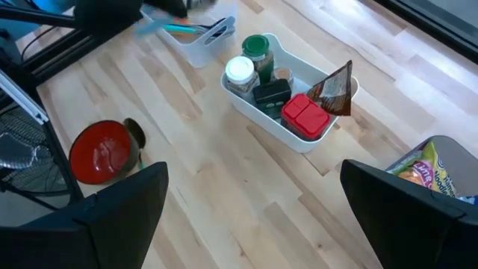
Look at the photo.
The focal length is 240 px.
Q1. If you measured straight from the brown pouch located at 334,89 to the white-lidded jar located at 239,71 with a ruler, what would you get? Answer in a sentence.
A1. Between the brown pouch and the white-lidded jar located at 239,71, the distance is 149mm.

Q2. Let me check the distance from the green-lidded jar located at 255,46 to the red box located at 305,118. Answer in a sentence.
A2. The segment joining the green-lidded jar located at 255,46 and the red box has a length of 140mm.

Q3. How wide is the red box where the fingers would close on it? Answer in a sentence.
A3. The true width of the red box is 67mm.

